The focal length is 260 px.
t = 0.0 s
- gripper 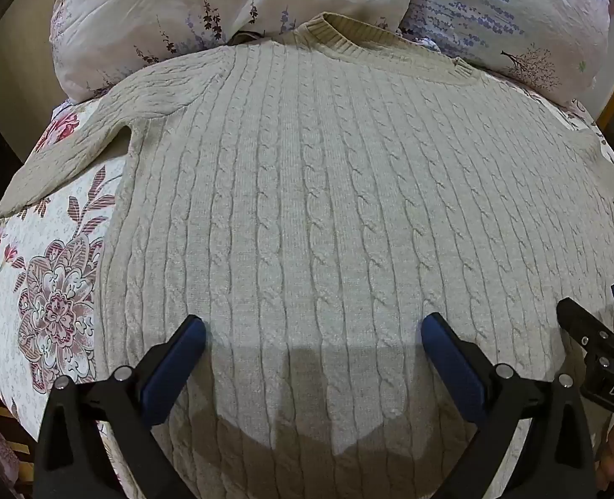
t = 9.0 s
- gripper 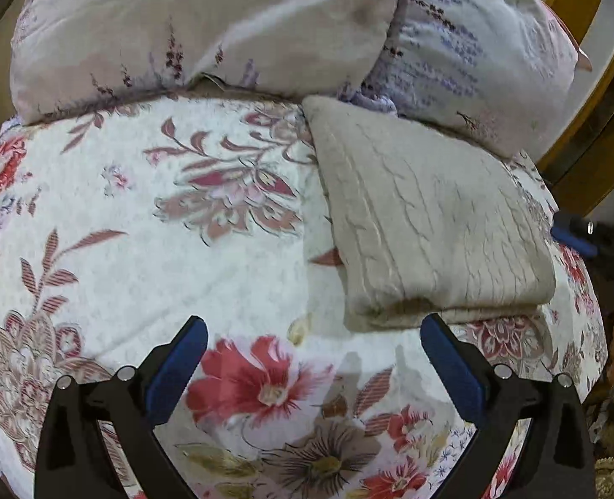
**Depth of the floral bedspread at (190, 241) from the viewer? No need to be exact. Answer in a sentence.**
That's 6 in.

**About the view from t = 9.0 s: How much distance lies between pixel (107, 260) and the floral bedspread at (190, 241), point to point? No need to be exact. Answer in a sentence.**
That's roughly 2 in.

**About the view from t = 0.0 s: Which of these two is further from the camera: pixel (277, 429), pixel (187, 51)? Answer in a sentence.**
The more distant is pixel (187, 51).

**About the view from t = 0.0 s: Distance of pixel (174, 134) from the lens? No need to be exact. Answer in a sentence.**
The depth is 6 in.

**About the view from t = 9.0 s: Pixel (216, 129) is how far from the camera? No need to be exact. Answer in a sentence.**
The depth is 8 in.

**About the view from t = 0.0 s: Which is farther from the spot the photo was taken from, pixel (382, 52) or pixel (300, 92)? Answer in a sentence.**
Pixel (382, 52) is further away.

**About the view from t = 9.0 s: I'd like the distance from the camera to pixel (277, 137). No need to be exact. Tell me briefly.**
9 in from the camera.

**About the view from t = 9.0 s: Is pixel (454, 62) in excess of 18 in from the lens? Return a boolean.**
false

